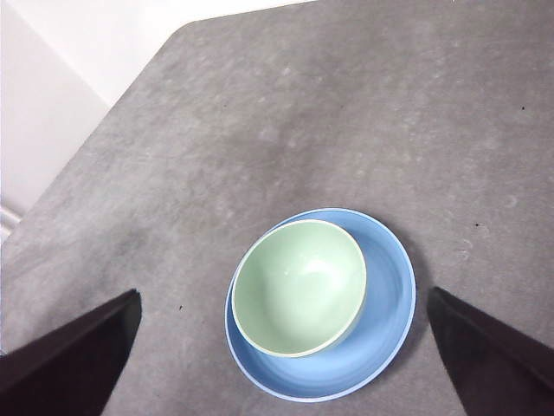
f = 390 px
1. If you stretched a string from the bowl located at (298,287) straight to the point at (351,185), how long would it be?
0.146m
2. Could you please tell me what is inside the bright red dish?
The dish is blue, with a pale green cup or bowl in it.
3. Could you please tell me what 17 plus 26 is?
It's 43.
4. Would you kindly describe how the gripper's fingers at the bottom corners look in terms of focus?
They look dark and blurry, out of focus compared with the surface.
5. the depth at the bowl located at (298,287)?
0.426m
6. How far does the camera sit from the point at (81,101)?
1.325m
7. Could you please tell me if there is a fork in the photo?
No, there isn't.
